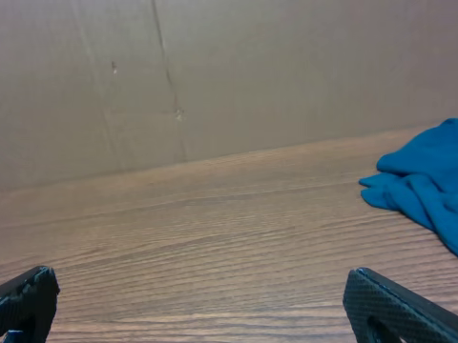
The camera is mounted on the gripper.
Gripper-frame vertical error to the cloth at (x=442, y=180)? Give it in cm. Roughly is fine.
down by 10
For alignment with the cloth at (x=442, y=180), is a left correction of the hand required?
no
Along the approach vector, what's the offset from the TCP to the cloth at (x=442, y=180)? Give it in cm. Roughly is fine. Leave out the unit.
27
